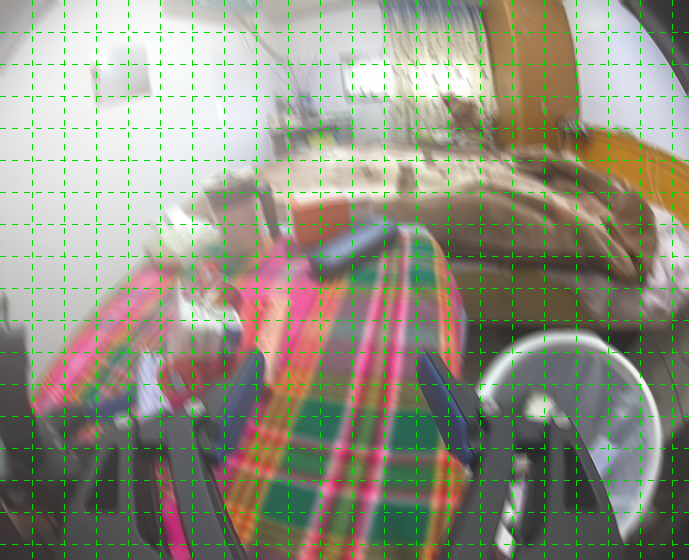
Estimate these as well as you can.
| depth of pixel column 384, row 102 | 222.2 cm |
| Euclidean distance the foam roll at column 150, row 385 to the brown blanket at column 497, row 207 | 69.8 cm |
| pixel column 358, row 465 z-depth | 15.5 cm |
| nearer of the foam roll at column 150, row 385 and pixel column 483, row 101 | The foam roll at column 150, row 385 |
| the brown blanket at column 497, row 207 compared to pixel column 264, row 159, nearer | The brown blanket at column 497, row 207 |
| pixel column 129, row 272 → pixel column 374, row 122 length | 249.0 cm |
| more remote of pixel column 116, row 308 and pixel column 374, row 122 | Pixel column 374, row 122 |
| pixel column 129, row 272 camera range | 113.7 cm |
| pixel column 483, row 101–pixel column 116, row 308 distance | 283.9 cm |
